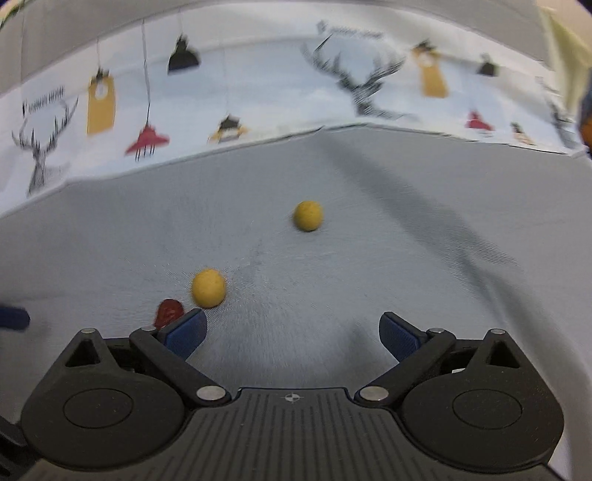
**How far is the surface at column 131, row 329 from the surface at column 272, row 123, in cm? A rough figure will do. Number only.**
33

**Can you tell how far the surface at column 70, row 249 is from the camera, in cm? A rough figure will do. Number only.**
22

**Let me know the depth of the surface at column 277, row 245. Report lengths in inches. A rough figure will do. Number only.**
9

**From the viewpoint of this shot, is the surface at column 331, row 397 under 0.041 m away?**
Nope.

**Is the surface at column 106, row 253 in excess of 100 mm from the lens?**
Yep.

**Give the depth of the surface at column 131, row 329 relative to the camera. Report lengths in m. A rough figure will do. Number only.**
0.17

